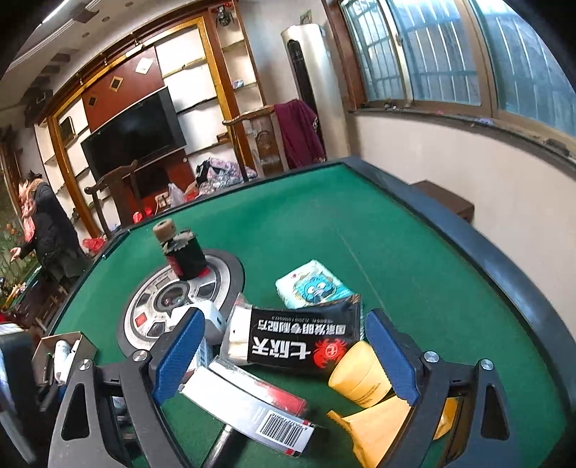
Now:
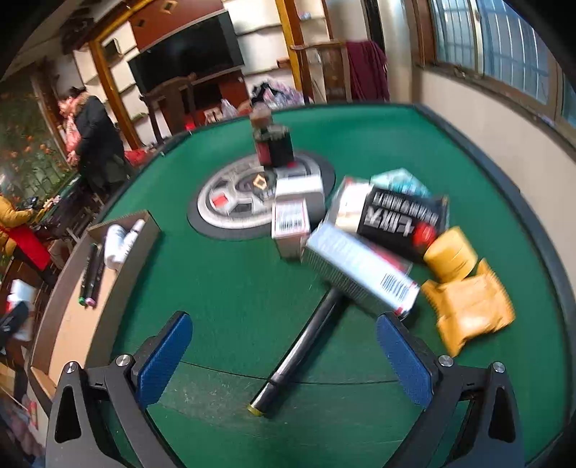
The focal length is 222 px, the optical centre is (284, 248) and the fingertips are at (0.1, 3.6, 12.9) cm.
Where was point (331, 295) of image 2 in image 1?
[225, 433]
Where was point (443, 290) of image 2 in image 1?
[349, 422]
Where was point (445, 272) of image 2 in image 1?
[353, 399]
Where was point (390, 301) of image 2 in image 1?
[275, 446]
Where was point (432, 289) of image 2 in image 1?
[339, 418]
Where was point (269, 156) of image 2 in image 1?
[179, 269]
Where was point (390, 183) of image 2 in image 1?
[295, 285]
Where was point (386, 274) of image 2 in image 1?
[270, 417]
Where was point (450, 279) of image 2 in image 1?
[363, 404]
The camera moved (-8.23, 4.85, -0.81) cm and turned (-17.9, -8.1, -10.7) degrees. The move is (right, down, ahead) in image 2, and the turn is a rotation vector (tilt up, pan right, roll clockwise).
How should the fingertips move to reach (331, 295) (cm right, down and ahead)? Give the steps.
Same point in image 1: (225, 433)
Lens distortion: too large to triangulate
Depth by eye ≈ 17.0 cm
Right of the camera = (x - centre x) × depth / focal length = (331 - 284) × 17.0 / 222 = 3.6 cm
Down from the camera = (y - centre y) × depth / focal length = (295 - 248) × 17.0 / 222 = 3.6 cm
From the fingertips = (right, down, depth) - fingertips = (3.6, 3.6, 17.0) - (0.1, 3.6, 12.9) = (3.5, 0.0, 4.1) cm
Would closing now pinch that exact spot? no
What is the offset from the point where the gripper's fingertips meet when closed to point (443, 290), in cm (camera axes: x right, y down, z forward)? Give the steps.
Same point in image 1: (349, 422)
Lens distortion: too large to triangulate
Depth by eye ≈ 13.6 cm
Right of the camera ≈ 12.2 cm
Down from the camera ≈ 3.2 cm
From the fingertips = (right, down, depth) - fingertips = (12.2, 3.2, 13.6) - (0.1, 3.6, 12.9) = (12.1, -0.4, 0.7) cm
Would closing now pinch that exact spot? no
